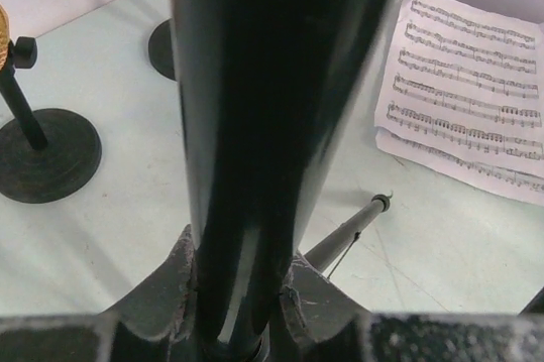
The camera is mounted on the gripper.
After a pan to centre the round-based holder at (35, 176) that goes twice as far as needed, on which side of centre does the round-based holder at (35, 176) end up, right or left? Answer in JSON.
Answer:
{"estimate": "right"}
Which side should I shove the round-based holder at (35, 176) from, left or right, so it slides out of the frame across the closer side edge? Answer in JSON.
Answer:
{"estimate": "right"}
